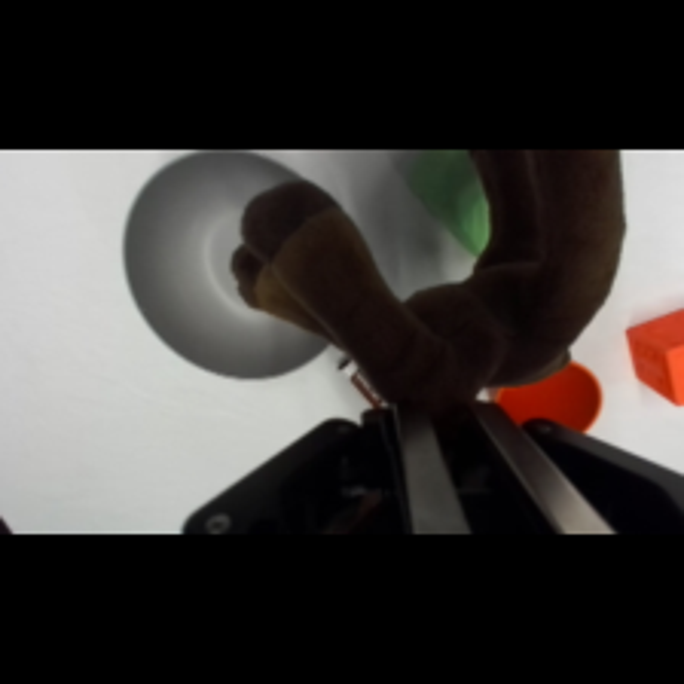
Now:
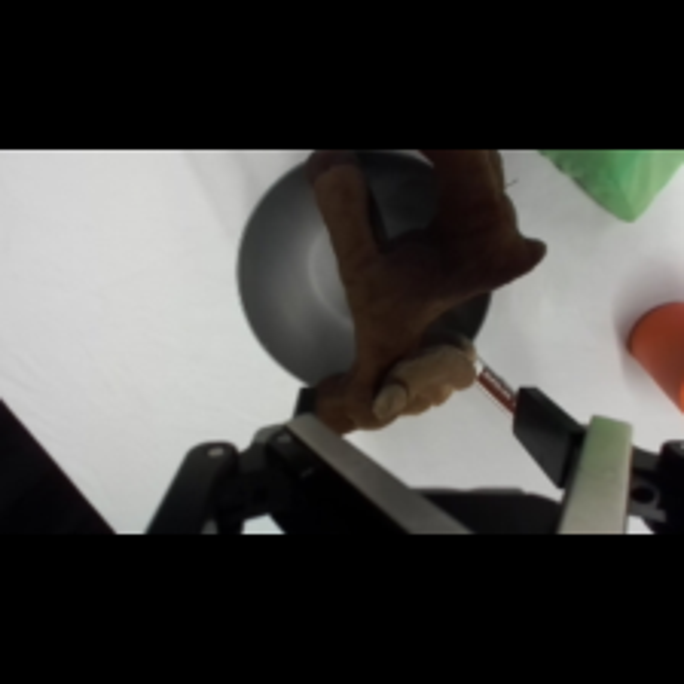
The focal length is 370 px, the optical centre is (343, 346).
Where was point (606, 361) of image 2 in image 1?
hidden
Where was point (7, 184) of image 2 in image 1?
out of view
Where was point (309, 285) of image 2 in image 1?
[207, 271]
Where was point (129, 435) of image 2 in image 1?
[12, 396]
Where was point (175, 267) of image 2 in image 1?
[78, 233]
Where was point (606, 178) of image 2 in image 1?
[454, 220]
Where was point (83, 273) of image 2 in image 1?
out of view
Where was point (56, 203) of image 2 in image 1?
out of view
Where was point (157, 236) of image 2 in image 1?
[62, 200]
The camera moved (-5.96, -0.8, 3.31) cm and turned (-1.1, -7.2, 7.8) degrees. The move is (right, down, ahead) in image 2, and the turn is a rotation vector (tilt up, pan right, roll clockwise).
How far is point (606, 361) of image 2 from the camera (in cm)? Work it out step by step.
Match in image 1: hidden, so can't triangulate
Depth by eye ≈ 31.2 cm
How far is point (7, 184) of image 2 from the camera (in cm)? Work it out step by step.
Match in image 1: out of view, so can't triangulate
Depth by eye ≈ 31.5 cm
